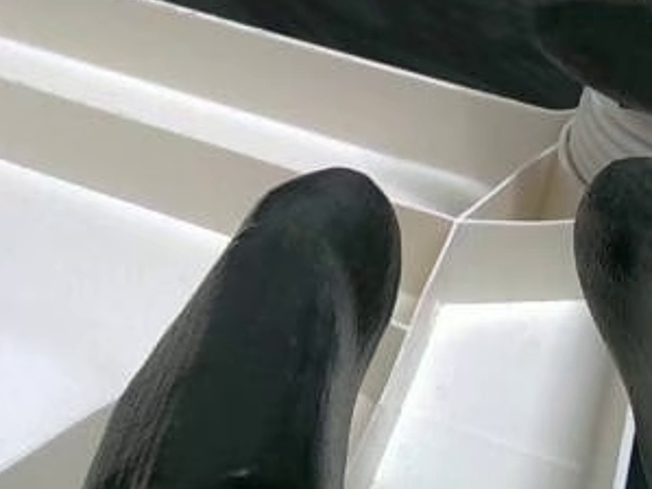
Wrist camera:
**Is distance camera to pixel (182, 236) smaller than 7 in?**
no

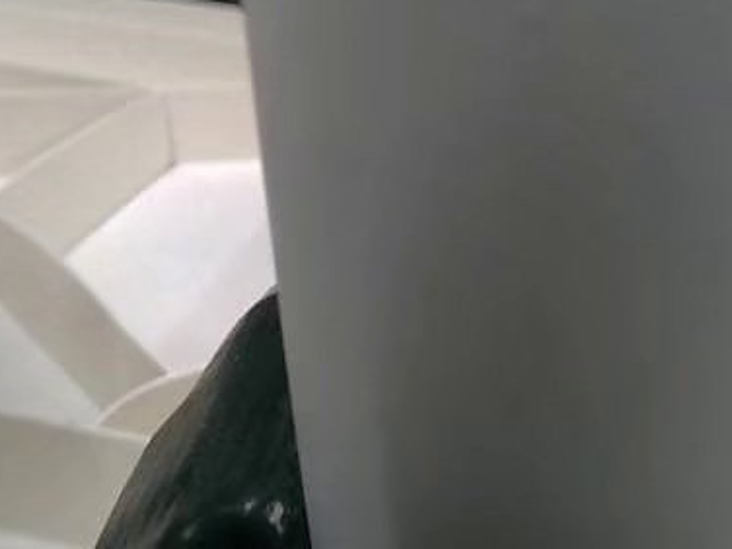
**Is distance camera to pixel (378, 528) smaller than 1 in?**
no

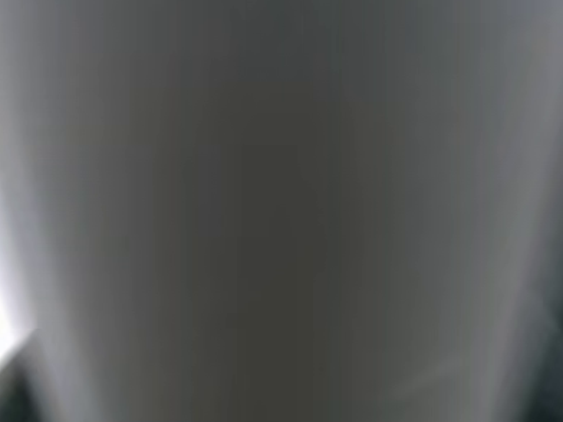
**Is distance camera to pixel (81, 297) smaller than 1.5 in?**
no

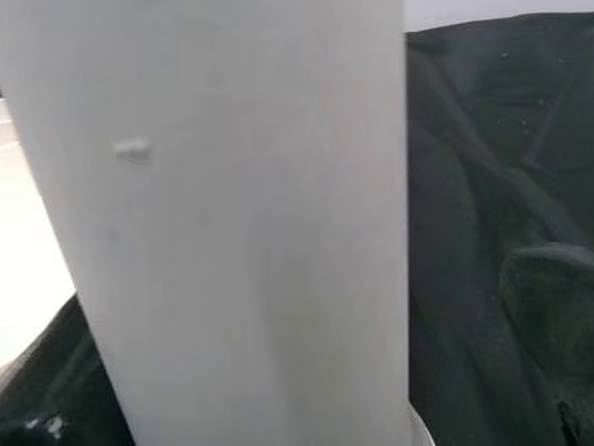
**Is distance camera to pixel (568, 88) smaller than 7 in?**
no

